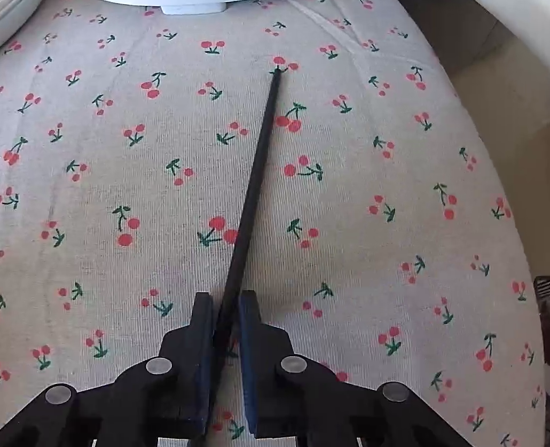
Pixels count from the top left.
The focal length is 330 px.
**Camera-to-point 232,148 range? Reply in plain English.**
Seen from the camera, point 232,148 lies at a depth of 14.6 cm.

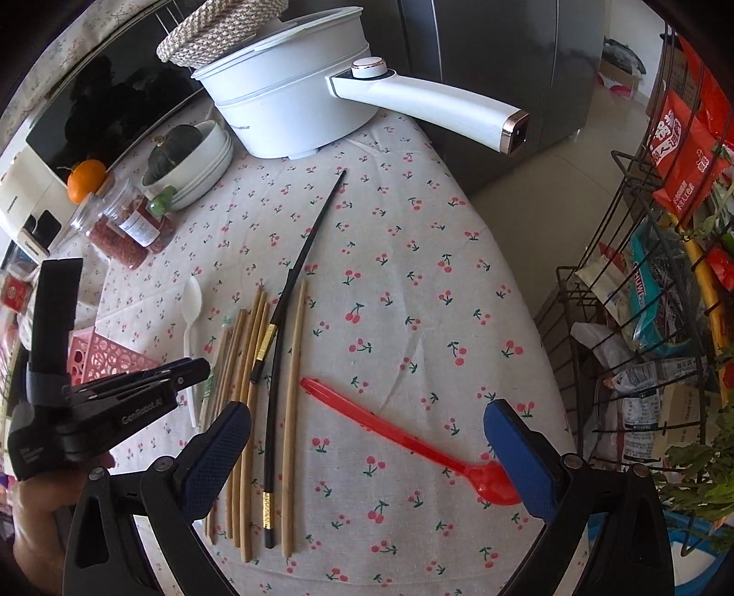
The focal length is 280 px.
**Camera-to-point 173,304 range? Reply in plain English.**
Seen from the camera, point 173,304 lies at a depth of 28.2 cm.

